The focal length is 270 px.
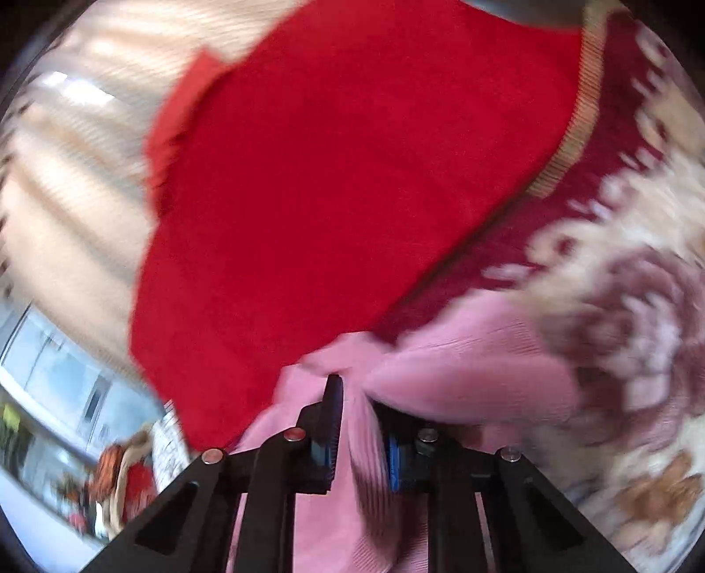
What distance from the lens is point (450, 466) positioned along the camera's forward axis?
0.06 meters

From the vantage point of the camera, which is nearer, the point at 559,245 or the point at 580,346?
the point at 580,346

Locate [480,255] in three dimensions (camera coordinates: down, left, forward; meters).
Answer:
(-0.056, -0.124, 0.249)

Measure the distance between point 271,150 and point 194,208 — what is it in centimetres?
20.5

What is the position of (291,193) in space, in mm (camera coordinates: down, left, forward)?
(-157, 88, 332)

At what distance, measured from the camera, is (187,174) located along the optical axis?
1.282 ft

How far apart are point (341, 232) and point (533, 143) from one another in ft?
0.83

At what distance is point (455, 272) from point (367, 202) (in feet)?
0.41

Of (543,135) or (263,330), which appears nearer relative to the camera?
(543,135)

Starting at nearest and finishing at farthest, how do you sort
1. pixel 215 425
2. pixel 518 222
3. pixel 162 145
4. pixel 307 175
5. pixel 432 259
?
pixel 518 222
pixel 432 259
pixel 307 175
pixel 162 145
pixel 215 425

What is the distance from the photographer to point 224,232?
1.316ft

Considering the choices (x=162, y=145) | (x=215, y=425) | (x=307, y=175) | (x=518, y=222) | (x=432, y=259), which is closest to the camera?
(x=518, y=222)

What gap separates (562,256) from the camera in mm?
170

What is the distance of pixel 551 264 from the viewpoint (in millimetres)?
177

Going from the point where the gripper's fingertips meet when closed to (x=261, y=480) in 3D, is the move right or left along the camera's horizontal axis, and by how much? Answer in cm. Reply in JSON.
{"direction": "left", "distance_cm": 2.6}

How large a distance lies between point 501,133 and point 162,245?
25.94 inches

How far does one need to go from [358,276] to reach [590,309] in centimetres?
25.0

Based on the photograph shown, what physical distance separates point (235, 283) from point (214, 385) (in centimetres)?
25.7

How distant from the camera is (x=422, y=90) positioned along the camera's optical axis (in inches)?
9.05

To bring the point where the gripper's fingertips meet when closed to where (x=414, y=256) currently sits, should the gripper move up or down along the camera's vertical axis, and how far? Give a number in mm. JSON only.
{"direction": "up", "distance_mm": 95}

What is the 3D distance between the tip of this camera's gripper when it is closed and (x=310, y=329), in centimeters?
25.5

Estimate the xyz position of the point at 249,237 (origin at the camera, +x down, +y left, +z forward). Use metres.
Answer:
(-0.113, 0.167, 0.383)

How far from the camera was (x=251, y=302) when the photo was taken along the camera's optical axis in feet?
1.36

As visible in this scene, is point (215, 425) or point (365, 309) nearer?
point (365, 309)

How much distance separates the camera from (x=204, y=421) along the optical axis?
1.937 ft

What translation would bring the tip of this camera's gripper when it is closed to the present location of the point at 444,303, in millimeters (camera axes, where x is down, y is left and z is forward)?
(-43, -87, 133)

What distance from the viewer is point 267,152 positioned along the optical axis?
12.85 inches
